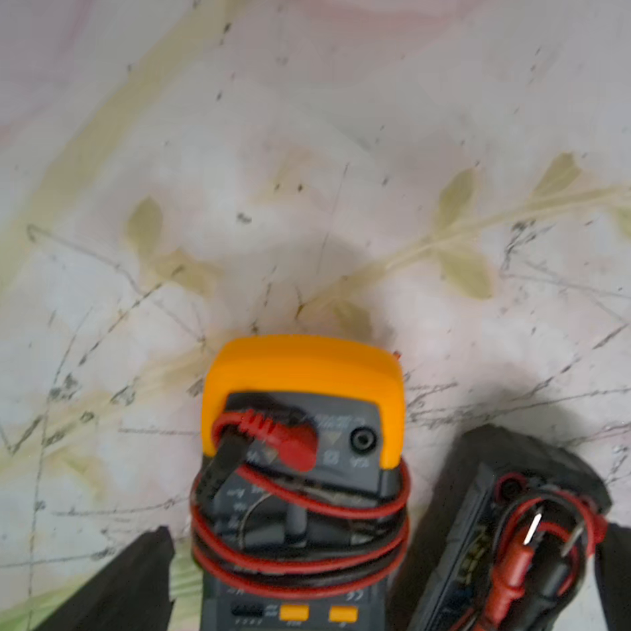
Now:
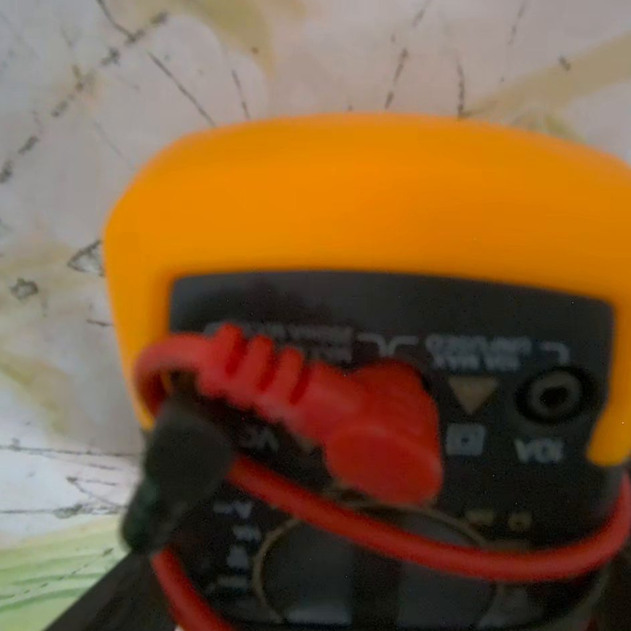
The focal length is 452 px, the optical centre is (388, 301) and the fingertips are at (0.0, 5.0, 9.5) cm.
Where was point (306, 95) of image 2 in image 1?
[226, 308]
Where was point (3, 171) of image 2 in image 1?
[82, 360]
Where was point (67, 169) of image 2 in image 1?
[113, 355]
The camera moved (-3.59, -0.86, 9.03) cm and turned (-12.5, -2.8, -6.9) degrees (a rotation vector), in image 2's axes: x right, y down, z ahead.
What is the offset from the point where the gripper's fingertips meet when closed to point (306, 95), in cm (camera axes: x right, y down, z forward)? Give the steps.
Same point in image 1: (226, 308)
Lens distortion: small, but non-square pixels can throw off triangulation
Depth: about 7.8 cm
Right of the camera: about -1.4 cm
Down from the camera: about -3.3 cm
Offset = (right, down, depth) - fingertips = (-1.4, -3.3, 7.8) - (0.0, 5.0, 9.5) = (-1.4, -8.3, -1.7) cm
Would the fingertips close on that exact spot? no
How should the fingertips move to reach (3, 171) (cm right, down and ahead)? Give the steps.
Same point in image 1: (82, 360)
Lens distortion: small
Corrected for the turn = (82, 360) rotated by (12.5, 2.8, 6.9) degrees = (113, 226)
Parallax in x = 113 - 3 = 110 px
Pixels from centre = 113 - 388 = -275 px
Depth = (focal length * move right - pixels from centre * move ahead) / parallax = (452 * (-3.59) - (-275) * 9.03) / 110 = (-1622.68 - (-2483.25)) / 110 = 860.57 / 110 = 7.8 cm
Right of the camera: about -6.7 cm
Down from the camera: about -2.1 cm
Offset = (right, down, depth) - fingertips = (-6.7, -2.1, 7.8) - (0.0, 5.0, 9.5) = (-6.7, -7.1, -1.7) cm
Would the fingertips close on that exact spot? no
